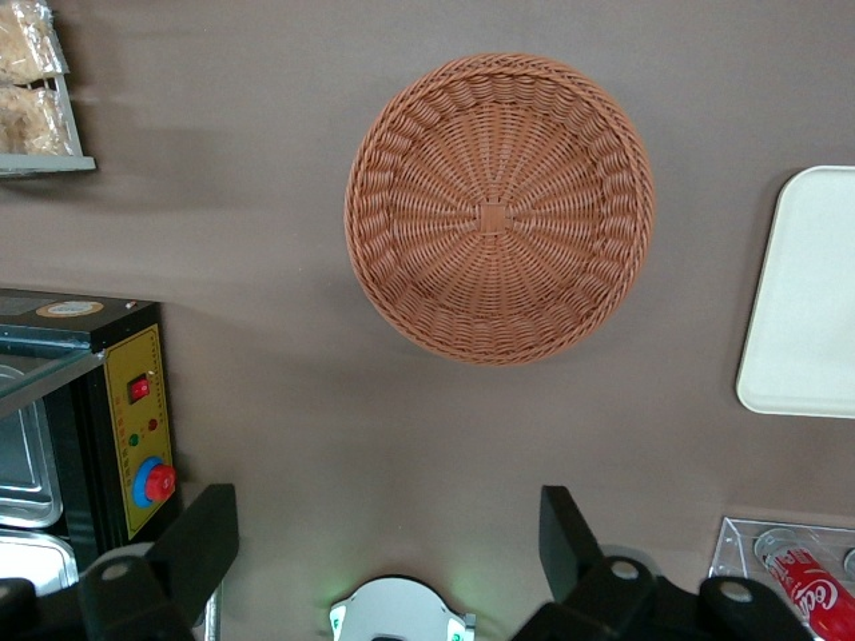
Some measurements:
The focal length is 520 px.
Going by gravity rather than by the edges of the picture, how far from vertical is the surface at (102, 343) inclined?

1°

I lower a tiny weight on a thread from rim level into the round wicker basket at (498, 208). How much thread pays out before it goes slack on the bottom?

4.7 cm

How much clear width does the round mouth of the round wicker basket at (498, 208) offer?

27.3 cm

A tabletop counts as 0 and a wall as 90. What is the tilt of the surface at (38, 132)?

5°

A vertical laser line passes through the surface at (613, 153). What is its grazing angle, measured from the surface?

27°

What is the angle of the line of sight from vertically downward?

18°

